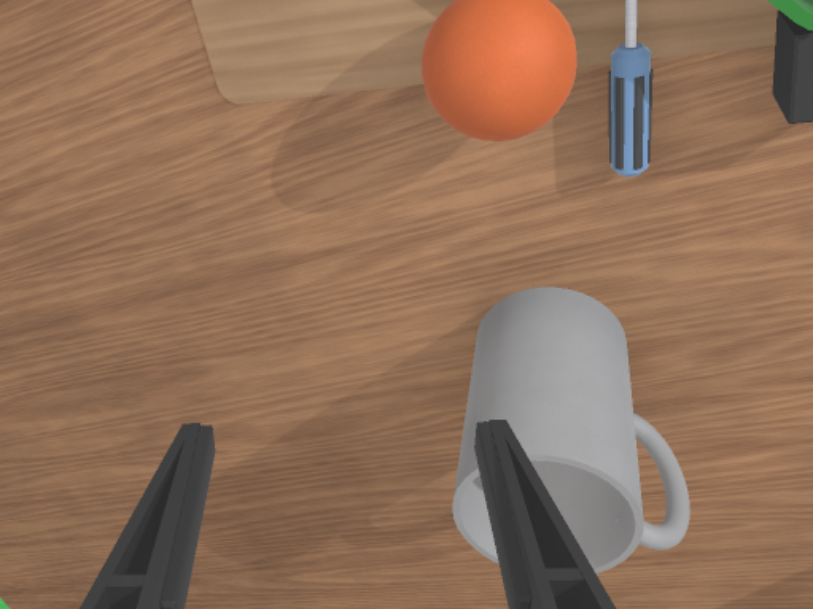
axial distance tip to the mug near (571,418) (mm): 146
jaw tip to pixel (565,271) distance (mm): 274
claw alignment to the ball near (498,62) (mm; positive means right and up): (54, 11)
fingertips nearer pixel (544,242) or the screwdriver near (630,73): screwdriver near (630,73)
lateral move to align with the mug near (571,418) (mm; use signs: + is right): 90
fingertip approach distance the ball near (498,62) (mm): 173
